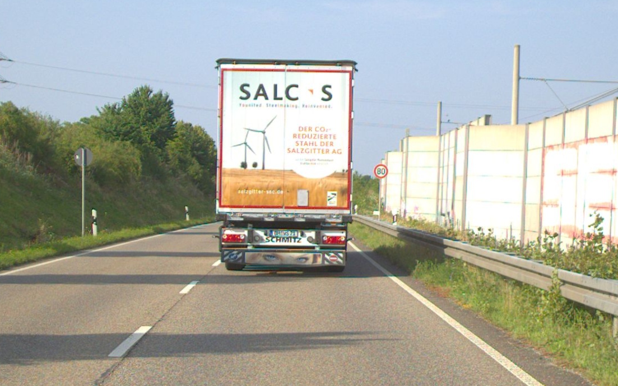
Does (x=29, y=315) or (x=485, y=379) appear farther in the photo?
(x=29, y=315)

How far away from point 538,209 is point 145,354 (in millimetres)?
56326

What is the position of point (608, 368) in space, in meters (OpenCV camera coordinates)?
(2.51, 1.47, 16.10)

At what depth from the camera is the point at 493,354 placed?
61.2 feet

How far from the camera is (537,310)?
79.0 ft

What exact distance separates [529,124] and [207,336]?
6060cm

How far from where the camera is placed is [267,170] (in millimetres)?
35005

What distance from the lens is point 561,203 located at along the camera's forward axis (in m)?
66.9

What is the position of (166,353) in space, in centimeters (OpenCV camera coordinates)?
(-135, 150, 1803)

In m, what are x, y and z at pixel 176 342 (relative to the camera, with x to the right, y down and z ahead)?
(-1.35, 1.51, 19.51)

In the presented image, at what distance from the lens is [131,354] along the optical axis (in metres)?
17.8

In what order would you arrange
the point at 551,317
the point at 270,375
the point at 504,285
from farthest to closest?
the point at 504,285
the point at 551,317
the point at 270,375

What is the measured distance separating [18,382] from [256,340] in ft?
17.4

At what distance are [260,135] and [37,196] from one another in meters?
35.7

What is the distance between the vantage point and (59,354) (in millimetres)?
17632

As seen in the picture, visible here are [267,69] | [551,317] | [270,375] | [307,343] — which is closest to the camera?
[270,375]

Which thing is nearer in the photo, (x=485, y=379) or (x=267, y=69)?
(x=485, y=379)

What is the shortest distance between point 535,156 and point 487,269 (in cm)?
4060

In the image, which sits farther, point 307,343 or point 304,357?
point 307,343

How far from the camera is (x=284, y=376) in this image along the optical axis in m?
16.1

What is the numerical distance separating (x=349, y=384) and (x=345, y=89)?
784 inches

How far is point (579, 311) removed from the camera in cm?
2136

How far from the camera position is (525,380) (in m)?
16.1
